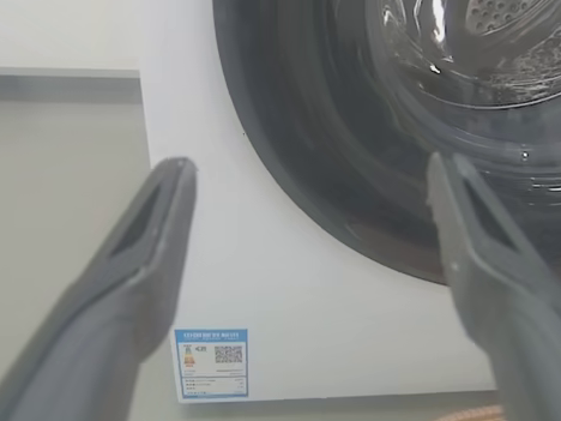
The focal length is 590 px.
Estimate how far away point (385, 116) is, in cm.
41.7
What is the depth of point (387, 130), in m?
0.420
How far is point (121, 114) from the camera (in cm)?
115.2
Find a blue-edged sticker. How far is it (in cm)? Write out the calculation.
Location: (211, 348)
Opposite edges: (178, 364), (247, 363)
Span in pixels = √((247 - 178)² + (364 - 363)²) = 69 px
True span ≈ 6.7 cm
Distance from the camera = focal length × true span / span in pixels = 590 × 6.7 / 69 = 57.3 cm
